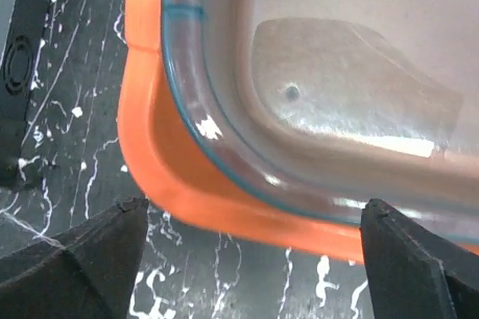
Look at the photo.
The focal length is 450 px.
fingertip distance (the container located at <437, 55>) ... 0.208 m
